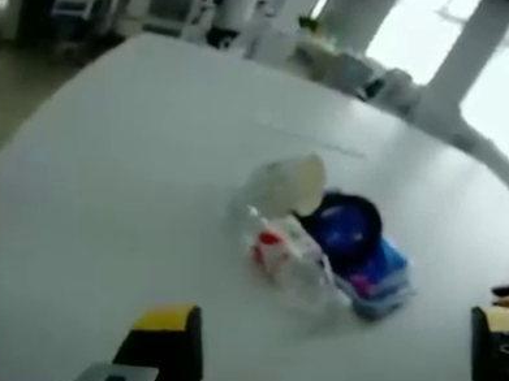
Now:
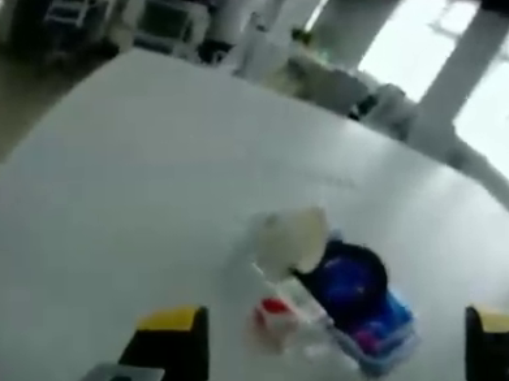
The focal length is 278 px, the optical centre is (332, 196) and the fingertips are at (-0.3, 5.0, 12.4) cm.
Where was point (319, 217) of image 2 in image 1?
[318, 166]
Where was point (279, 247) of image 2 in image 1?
[278, 190]
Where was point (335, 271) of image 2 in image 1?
[332, 219]
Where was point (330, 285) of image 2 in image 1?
[328, 232]
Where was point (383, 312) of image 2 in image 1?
[377, 258]
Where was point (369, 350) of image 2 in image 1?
[364, 294]
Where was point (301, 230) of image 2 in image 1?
[300, 177]
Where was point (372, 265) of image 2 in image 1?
[368, 213]
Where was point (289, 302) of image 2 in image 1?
[286, 238]
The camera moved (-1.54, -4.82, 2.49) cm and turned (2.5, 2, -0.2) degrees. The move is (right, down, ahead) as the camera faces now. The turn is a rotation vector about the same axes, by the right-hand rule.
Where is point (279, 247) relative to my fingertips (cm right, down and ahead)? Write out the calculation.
In image 1: (278, 190)
Lens distortion: small
Corrected for the turn = (278, 190) rotated by (-2.5, -2, 0.2) degrees = (268, 202)
Parallax in y = 202 - 247 = -45 px
Pixels from centre = 202 - 196 = 6 px
Depth = (focal length * move down - pixels from centre * move ahead) / parallax = (278 * (-4.82) - 6 * 2.49) / (-45) = (-1339.96 - 14.94) / (-45) = -1354.9 / (-45) = 30.1 cm
Right of the camera: about -5.9 cm
Down from the camera: about 5.7 cm
Offset = (right, down, depth) - fingertips = (-5.9, 5.7, 30.1) - (-0.3, 5.0, 12.4) = (-5.6, 0.7, 17.7) cm
Would the fingertips close on that exact spot? no
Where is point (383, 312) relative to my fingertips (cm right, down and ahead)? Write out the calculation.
In image 1: (377, 258)
Lens distortion: too large to triangulate
Depth: about 31.4 cm
Right of the camera: about 6.2 cm
Down from the camera: about 14.2 cm
Offset = (right, down, depth) - fingertips = (6.2, 14.2, 31.4) - (-0.3, 5.0, 12.4) = (6.5, 9.2, 19.0) cm
Would the fingertips close on that exact spot? no
